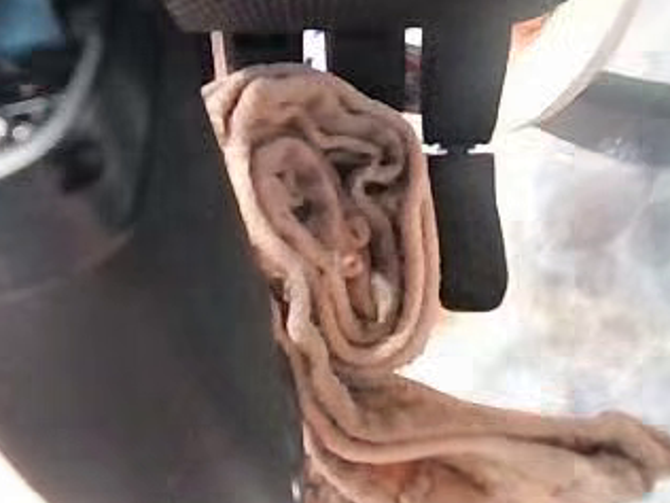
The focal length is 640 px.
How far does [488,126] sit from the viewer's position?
0.131 meters

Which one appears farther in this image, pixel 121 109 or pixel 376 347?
pixel 376 347

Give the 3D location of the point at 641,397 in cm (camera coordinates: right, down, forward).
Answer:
(32.8, 15.5, 72.2)

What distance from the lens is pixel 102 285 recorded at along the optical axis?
59 mm

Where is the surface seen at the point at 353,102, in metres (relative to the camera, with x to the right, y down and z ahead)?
(0.003, -0.024, 0.102)

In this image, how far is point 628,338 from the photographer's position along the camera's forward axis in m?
0.763

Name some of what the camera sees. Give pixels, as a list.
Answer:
- cloth (357,317)

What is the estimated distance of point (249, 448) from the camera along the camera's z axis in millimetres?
80

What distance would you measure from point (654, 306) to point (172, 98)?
0.784 m

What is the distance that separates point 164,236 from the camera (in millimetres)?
62

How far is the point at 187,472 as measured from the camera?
7.6 cm

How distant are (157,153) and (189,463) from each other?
3.7 centimetres

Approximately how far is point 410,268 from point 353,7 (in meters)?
0.044

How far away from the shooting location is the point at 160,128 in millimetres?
59

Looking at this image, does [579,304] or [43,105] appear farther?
[579,304]

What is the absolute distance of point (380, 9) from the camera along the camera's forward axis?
0.250 feet

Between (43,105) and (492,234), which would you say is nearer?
(43,105)
